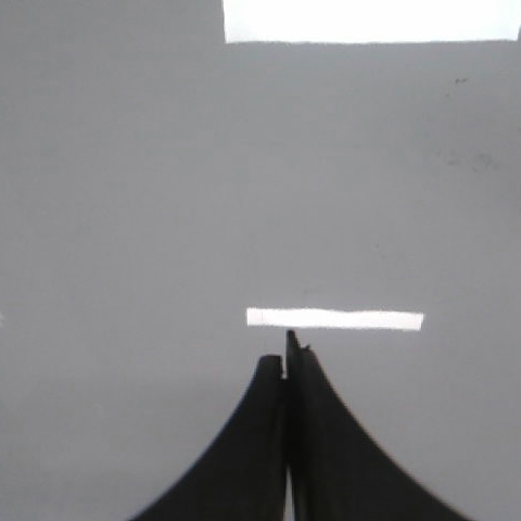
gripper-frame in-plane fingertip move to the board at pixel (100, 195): 4.9 inches to the left and 0.9 inches down.
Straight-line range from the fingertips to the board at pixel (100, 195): 11.1 inches.
